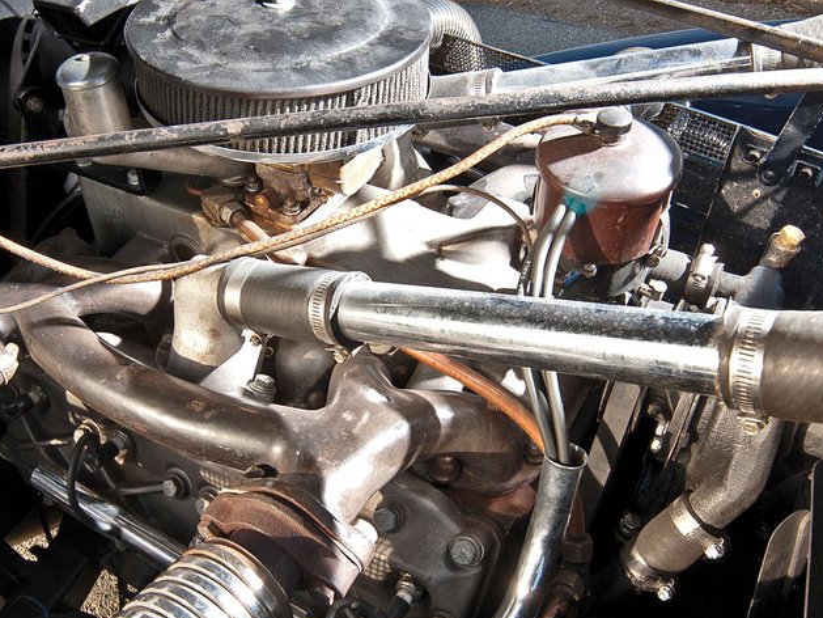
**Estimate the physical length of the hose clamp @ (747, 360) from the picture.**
About 0.068 m

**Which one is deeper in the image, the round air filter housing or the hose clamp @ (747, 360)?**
The round air filter housing

